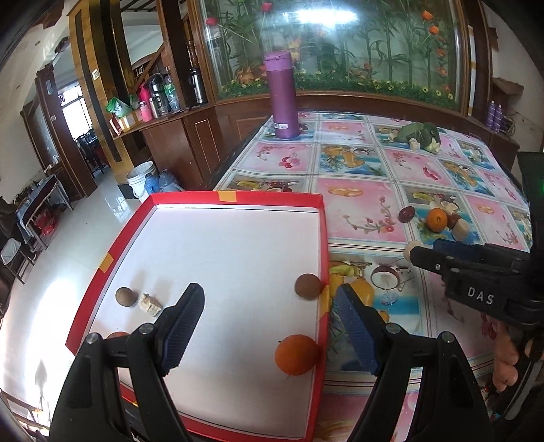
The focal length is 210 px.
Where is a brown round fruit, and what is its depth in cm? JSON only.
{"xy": [308, 286], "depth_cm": 17.6}
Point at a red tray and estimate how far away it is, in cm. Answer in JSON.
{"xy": [218, 196], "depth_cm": 27.7}
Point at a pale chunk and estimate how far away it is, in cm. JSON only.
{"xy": [150, 305], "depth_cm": 16.8}
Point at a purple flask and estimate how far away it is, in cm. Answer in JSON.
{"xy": [282, 95], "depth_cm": 40.6}
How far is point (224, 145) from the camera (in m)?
1.457
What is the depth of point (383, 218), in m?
0.251
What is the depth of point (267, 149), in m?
0.439
